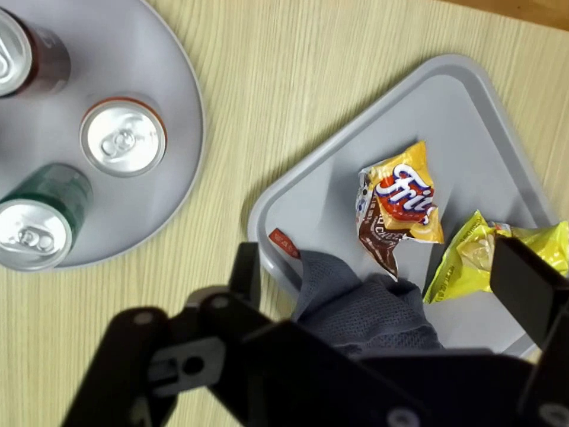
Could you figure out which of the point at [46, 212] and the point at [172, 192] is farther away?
the point at [172, 192]
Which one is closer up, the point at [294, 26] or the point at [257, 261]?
the point at [257, 261]
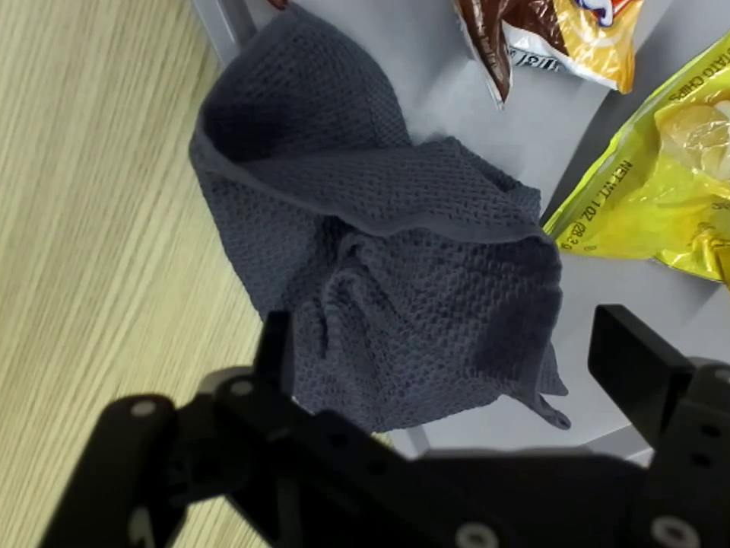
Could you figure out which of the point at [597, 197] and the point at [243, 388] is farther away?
the point at [597, 197]
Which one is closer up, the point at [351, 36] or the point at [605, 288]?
the point at [351, 36]
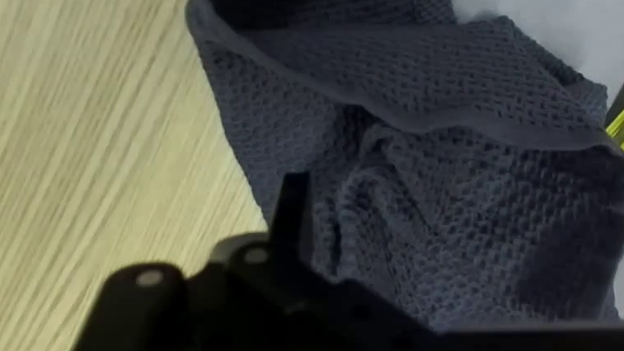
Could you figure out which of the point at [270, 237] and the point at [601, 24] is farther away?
the point at [601, 24]
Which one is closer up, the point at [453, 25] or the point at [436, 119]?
the point at [436, 119]
